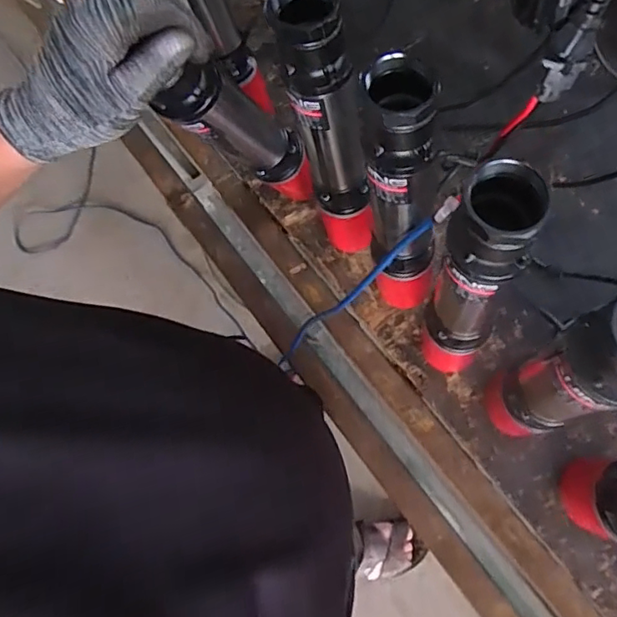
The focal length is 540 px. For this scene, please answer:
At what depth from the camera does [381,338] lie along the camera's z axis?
0.736m

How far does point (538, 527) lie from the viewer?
2.154 feet

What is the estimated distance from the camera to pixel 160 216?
171.1 cm

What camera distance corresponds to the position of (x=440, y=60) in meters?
0.865

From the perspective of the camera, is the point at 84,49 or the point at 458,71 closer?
the point at 84,49

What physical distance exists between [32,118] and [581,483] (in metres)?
0.676

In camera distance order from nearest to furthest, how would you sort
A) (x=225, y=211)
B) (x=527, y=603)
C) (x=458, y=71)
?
(x=527, y=603) → (x=458, y=71) → (x=225, y=211)

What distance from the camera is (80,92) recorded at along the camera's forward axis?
361 mm

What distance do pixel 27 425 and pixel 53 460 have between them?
2.0 cm

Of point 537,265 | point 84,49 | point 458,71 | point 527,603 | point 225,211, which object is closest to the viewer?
point 84,49

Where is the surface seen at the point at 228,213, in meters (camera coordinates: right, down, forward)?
(-0.218, -0.293, 1.595)

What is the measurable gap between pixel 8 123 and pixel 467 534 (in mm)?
617

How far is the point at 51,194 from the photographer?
1.757 metres

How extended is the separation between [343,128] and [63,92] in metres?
0.236

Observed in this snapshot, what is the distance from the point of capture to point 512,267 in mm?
348

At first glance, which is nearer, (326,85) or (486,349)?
(326,85)

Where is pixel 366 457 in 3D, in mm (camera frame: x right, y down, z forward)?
(79, 168, 695)

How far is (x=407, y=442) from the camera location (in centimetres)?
71.2

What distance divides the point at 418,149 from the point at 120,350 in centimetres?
23.8

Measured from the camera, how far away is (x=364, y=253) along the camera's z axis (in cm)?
76.0

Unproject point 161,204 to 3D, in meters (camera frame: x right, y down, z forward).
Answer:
(-0.425, -0.336, 1.691)

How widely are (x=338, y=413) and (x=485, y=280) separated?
0.387 meters
